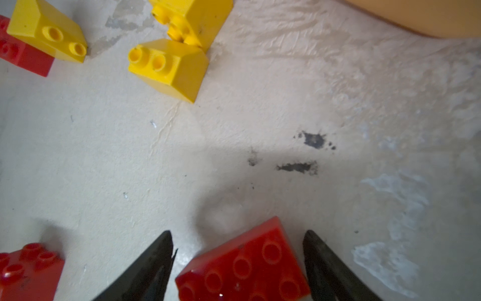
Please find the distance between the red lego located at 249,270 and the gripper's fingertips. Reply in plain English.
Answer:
From the fingertips, the distance to the red lego located at 249,270 comes to 1.8 centimetres.
